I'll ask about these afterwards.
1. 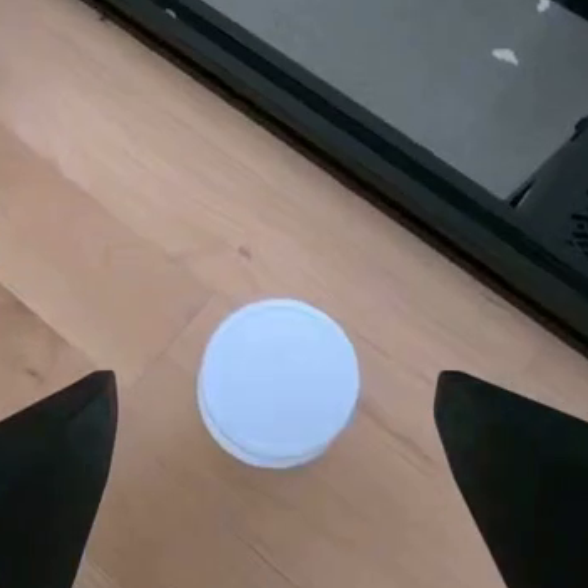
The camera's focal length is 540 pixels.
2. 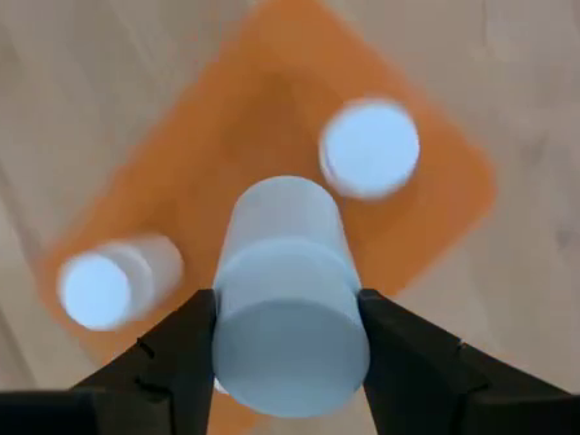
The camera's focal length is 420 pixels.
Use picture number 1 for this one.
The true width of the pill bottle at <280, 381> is 3.5 cm.
